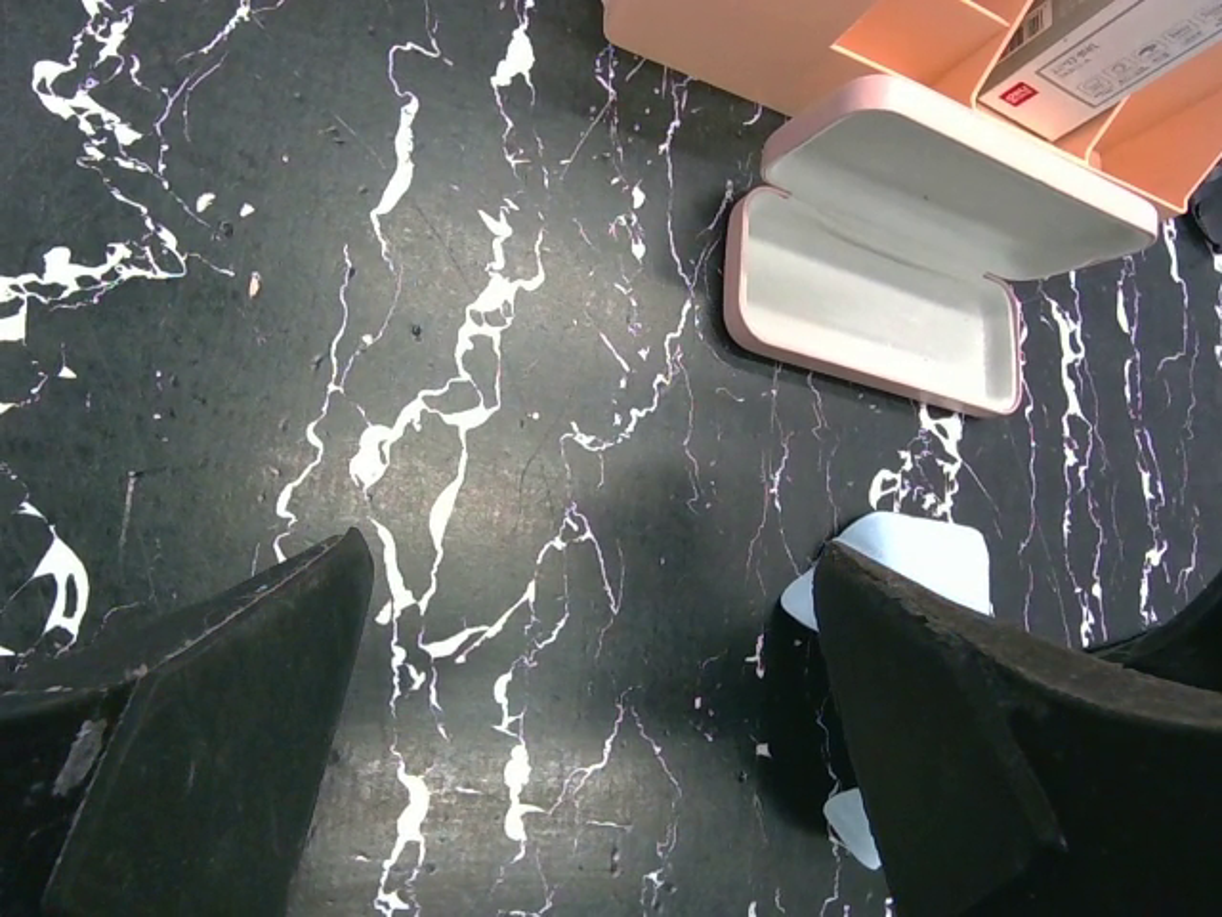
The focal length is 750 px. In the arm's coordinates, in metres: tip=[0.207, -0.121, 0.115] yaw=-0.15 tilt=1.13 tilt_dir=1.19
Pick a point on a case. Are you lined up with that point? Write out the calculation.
Case: at (905, 201)
Spot straight below the gripper: (452, 580)
Gap right in the image ≈ 0.172 m
Gap up in the image ≈ 0.158 m
Image right, in the arm's axes = (cos(yaw), sin(yaw)) = (cos(-0.15), sin(-0.15)) = (0.989, -0.149)
Image up, in the arm's axes = (-sin(yaw), cos(yaw)) = (0.149, 0.989)
Move = gap right × image right + gap up × image up = 0.172 × (0.989, -0.149) + 0.158 × (0.149, 0.989) = (0.194, 0.131) m
Goal = tip + move = (0.207, -0.121) + (0.194, 0.131) = (0.401, 0.010) m
Distance to move = √(0.194² + 0.131²) = 0.234 m
Lined up (within 0.02 m)? 0.234 ≥ 0.02, so no
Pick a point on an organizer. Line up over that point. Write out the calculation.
Organizer: at (774, 52)
Spot straight below the gripper: (452, 580)
Gap right in the image ≈ 0.113 m
Gap up in the image ≈ 0.212 m
Image right, in the arm's axes = (cos(yaw), sin(yaw)) = (cos(-0.15), sin(-0.15)) = (0.989, -0.149)
Image up, in the arm's axes = (-sin(yaw), cos(yaw)) = (0.149, 0.989)
Move = gap right × image right + gap up × image up = 0.113 × (0.989, -0.149) + 0.212 × (0.149, 0.989) = (0.143, 0.193) m
Goal = tip + move = (0.207, -0.121) + (0.143, 0.193) = (0.350, 0.072) m
Distance to move = √(0.143² + 0.193²) = 0.240 m
Lined up already (within 0.02 m)? 0.240 ≥ 0.02, so no
